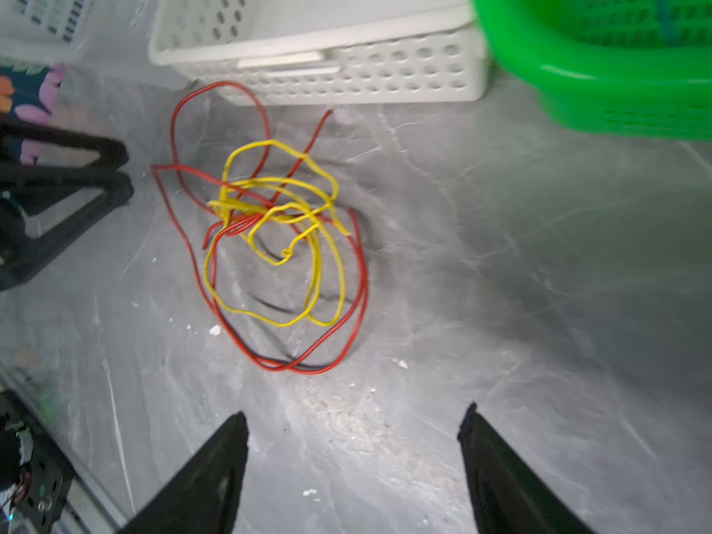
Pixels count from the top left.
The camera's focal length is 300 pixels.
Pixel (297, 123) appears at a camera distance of 26.7 centimetres.
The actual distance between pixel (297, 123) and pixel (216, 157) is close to 10.0 centimetres.
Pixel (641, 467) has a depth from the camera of 15.5 centimetres.
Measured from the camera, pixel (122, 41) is 24.6 centimetres away.
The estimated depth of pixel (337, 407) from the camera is 22.0 centimetres.
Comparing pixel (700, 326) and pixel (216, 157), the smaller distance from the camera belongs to pixel (700, 326).
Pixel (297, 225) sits 25.0 centimetres from the camera.
